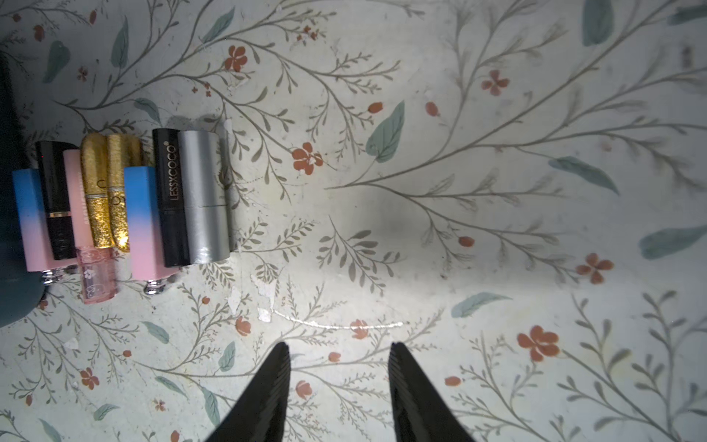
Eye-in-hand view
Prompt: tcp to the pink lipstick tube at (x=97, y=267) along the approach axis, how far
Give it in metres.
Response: 0.081 m

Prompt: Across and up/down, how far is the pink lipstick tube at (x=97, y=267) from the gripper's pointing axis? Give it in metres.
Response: 0.179 m to the left, 0.024 m down

